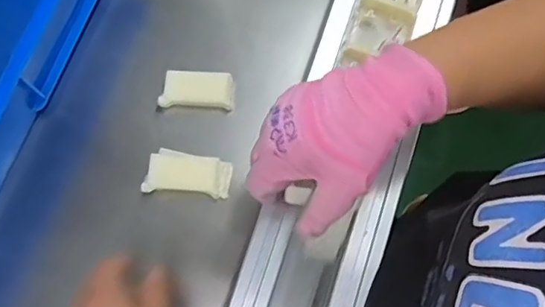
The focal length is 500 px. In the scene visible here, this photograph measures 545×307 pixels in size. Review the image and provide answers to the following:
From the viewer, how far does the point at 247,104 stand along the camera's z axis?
0.567m

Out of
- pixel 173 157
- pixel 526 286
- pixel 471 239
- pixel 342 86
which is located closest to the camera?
pixel 526 286

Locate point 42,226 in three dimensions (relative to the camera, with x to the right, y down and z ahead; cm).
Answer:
(-24.8, 7.9, 53.1)

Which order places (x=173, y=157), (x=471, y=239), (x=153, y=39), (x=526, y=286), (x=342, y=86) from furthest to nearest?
(x=153, y=39) → (x=173, y=157) → (x=342, y=86) → (x=471, y=239) → (x=526, y=286)

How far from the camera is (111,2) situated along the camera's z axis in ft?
1.992

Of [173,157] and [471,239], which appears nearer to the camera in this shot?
[471,239]

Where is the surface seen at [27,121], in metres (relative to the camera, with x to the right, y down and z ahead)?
(-0.271, -0.035, 0.542)

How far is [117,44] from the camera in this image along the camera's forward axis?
0.588 m

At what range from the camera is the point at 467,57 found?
0.330 m

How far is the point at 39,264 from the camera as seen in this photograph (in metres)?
0.528

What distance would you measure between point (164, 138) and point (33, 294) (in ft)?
0.712

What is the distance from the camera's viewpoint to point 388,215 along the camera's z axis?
0.391 m

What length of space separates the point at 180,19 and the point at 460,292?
45.8cm

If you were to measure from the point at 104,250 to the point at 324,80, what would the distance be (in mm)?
348

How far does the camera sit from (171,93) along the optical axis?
0.544 meters

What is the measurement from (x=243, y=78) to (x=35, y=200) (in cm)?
26.6

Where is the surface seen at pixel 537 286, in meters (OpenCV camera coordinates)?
(0.121, 0.061, 0.234)

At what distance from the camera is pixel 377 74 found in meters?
0.303

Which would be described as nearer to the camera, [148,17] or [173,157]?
[173,157]

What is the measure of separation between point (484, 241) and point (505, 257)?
0.015 metres

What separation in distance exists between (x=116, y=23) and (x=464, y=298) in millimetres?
500

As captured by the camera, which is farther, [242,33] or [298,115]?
[242,33]

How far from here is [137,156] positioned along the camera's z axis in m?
0.554
